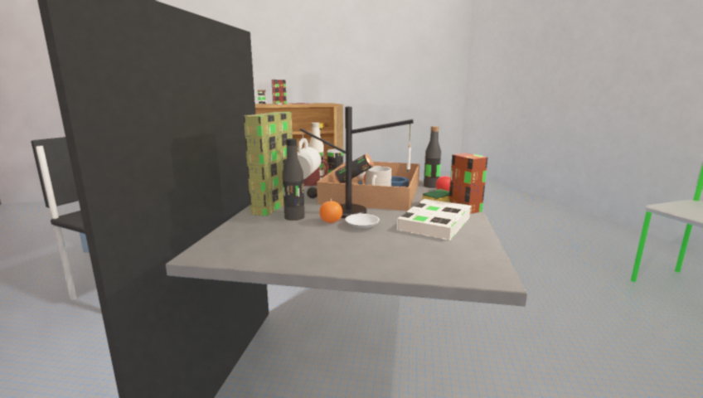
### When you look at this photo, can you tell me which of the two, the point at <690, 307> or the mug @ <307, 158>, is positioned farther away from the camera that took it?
The point at <690, 307> is further away.

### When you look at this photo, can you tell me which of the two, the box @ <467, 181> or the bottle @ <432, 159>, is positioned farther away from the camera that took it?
The bottle is further away.

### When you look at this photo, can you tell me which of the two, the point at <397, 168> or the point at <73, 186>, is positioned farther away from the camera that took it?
The point at <73, 186> is further away.

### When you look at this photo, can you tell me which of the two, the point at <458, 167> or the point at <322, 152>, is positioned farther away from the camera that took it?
The point at <322, 152> is further away.

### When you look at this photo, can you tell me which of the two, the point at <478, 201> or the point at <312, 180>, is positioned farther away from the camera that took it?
The point at <312, 180> is further away.

